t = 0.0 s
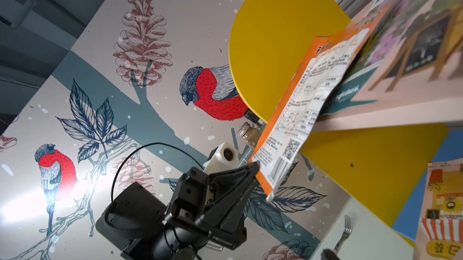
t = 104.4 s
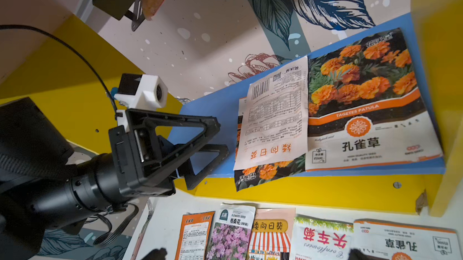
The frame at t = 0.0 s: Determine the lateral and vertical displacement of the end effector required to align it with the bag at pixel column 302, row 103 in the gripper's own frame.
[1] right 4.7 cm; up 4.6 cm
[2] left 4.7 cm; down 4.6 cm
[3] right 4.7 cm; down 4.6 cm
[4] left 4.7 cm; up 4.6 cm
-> [1]
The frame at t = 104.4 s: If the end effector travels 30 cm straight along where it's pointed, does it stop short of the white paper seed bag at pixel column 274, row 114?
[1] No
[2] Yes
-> [1]
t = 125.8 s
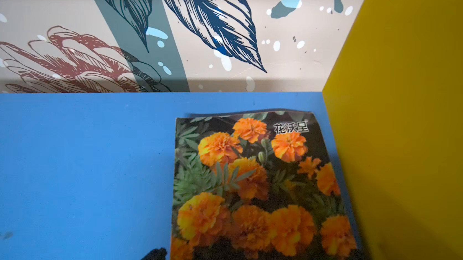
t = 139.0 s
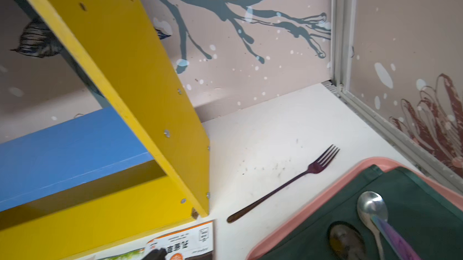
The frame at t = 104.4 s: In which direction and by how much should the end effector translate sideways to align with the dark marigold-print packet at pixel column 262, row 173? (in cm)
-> right 1.1 cm
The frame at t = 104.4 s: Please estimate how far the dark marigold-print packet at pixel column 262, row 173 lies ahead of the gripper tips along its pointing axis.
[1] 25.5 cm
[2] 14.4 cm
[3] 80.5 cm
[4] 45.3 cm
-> [2]
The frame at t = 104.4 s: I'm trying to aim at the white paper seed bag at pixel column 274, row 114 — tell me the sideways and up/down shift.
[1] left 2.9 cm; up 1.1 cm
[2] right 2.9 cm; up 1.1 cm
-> [2]
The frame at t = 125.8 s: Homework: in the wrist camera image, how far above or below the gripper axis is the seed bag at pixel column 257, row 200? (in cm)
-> up 0.6 cm
